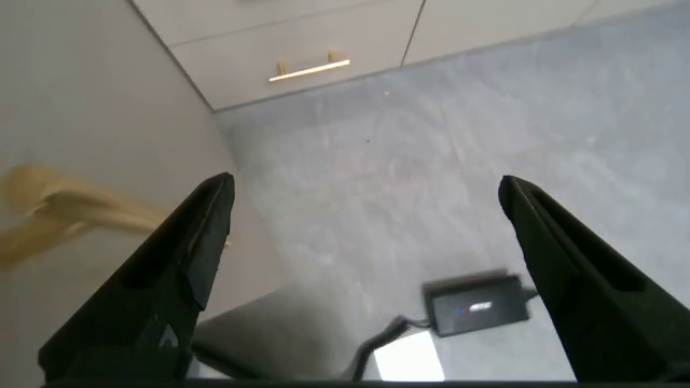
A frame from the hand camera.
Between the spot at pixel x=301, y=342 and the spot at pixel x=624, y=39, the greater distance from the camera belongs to the spot at pixel x=624, y=39.
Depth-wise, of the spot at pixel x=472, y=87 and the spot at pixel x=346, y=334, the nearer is the spot at pixel x=346, y=334.
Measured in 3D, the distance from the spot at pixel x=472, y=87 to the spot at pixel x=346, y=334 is 0.645 meters.
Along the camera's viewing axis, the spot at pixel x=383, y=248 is 0.775 meters out.
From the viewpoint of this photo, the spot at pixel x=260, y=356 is 0.727 meters away.
